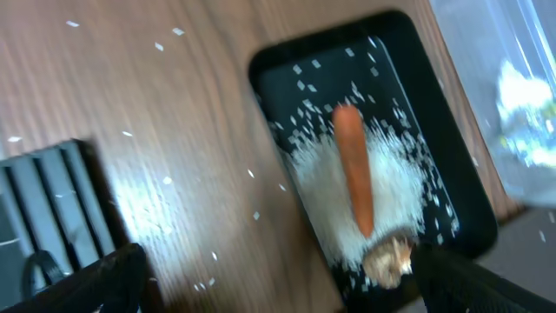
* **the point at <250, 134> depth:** 11 inches.
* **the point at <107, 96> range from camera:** 10 inches.
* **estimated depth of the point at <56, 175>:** 9 inches.
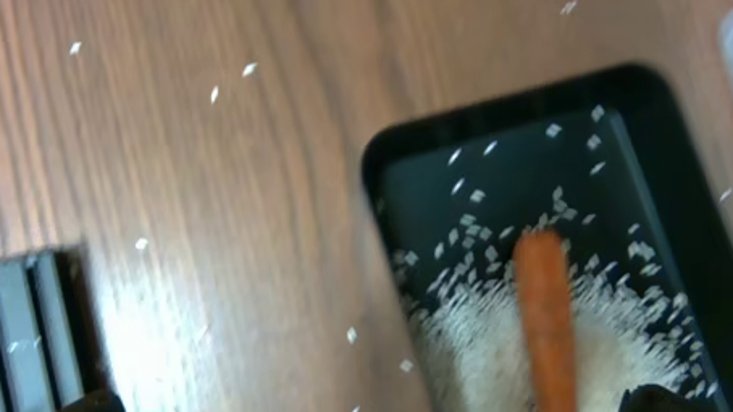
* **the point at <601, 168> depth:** 12 inches.
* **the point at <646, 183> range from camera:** 12 inches.
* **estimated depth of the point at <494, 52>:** 13 inches.
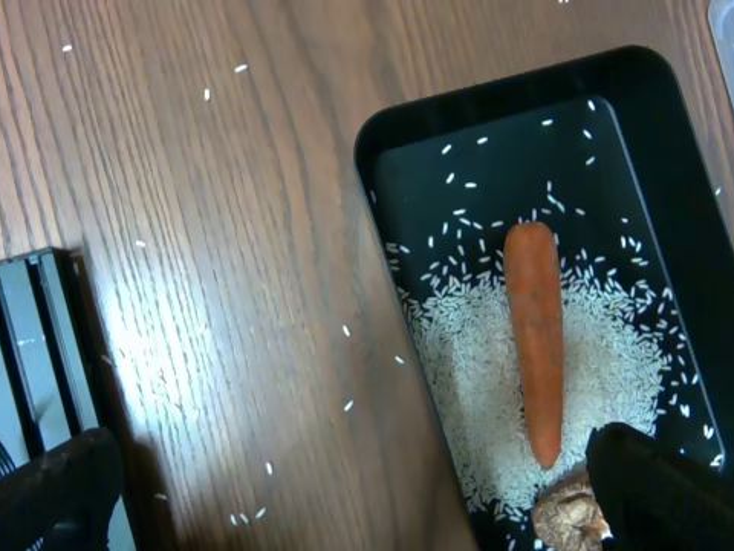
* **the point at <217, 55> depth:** 11 inches.
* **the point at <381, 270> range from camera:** 11 inches.
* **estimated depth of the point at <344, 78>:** 11 inches.
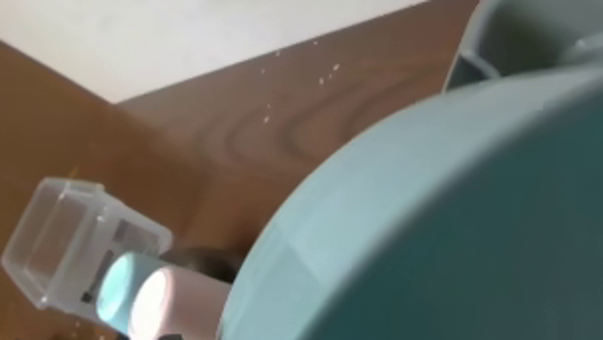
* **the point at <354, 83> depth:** 21 inches.
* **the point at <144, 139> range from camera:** 37 inches.
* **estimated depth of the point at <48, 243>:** 35 inches.
